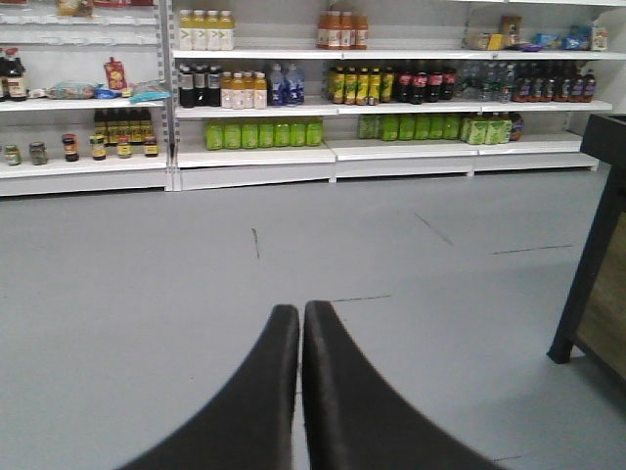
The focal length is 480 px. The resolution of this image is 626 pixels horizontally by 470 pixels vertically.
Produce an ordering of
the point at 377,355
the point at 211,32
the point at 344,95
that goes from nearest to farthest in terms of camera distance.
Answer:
the point at 377,355 → the point at 211,32 → the point at 344,95

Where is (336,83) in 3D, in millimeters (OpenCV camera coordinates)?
(204, -752, 2780)

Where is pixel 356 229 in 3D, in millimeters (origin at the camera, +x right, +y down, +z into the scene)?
(259, 71, 2267)

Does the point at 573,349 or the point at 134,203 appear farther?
the point at 134,203

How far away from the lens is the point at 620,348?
126.6cm

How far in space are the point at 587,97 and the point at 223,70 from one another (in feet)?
7.40

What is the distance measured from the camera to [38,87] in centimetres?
267.2

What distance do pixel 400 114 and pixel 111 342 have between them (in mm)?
2172

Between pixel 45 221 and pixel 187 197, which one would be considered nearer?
pixel 45 221

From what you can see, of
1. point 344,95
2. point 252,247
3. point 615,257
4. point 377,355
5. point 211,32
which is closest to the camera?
point 615,257

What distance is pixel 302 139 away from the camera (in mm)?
2896

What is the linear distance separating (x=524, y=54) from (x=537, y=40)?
0.35 meters

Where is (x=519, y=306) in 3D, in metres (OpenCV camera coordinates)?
(0.781, 0.330, 1.741)

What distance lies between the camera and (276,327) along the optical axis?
122 millimetres

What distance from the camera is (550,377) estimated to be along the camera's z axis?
141.9 cm

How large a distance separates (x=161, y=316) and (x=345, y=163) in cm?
152.3

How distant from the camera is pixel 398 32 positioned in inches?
117.48

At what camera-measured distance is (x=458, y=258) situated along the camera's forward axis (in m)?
2.06

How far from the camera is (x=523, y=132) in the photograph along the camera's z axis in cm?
340.6

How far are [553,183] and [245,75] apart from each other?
75.59 inches

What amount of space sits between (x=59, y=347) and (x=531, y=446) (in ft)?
4.38

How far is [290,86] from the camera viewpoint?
269.8 centimetres
